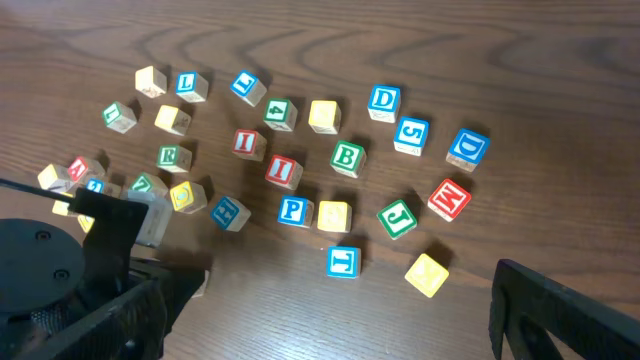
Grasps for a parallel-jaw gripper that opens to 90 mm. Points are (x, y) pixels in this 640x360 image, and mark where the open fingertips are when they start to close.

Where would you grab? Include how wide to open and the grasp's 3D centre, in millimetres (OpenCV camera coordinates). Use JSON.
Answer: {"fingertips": [[153, 105], [158, 65]], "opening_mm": 67, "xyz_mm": [-245, -142, 491]}

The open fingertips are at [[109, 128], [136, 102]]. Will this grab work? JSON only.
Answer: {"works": true}

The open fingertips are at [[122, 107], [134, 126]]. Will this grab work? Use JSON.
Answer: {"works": true}

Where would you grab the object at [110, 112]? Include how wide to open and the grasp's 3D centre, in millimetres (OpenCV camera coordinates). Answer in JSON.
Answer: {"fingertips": [[104, 126], [146, 113]], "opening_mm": 78, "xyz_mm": [-293, -90, 492]}

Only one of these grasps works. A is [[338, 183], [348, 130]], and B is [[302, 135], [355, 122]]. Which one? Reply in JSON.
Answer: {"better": "B", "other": "slips"}

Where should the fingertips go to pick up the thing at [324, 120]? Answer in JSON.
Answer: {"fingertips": [[307, 120], [348, 122]]}

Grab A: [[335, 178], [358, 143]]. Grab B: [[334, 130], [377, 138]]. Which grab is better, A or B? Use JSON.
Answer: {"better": "A", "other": "misses"}

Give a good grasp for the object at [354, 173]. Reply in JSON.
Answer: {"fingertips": [[329, 155], [372, 169]]}

